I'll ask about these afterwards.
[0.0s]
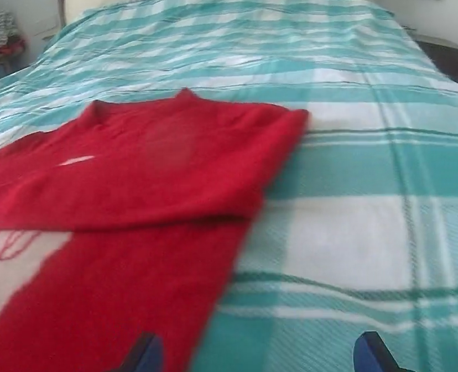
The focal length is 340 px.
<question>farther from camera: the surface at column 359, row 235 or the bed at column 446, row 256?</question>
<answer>surface at column 359, row 235</answer>
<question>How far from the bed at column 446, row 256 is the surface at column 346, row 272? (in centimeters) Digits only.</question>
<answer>6.3</answer>
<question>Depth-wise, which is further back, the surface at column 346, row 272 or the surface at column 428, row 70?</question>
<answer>surface at column 428, row 70</answer>
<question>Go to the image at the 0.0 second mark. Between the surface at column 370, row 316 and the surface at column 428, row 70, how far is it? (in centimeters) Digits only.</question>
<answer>56.1</answer>
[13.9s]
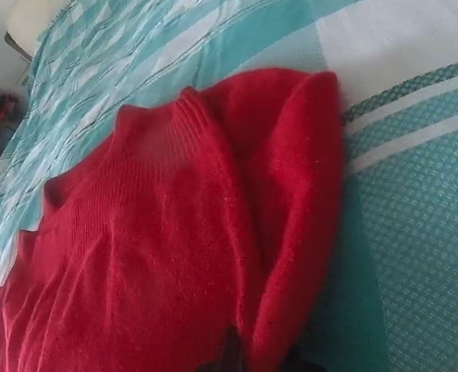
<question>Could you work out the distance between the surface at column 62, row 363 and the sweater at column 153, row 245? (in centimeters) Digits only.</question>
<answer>9.3</answer>
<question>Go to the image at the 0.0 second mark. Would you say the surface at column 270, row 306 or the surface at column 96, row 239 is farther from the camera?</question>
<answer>surface at column 96, row 239</answer>
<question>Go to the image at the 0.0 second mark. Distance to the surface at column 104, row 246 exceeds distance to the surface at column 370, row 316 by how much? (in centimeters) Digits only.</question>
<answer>5.8</answer>
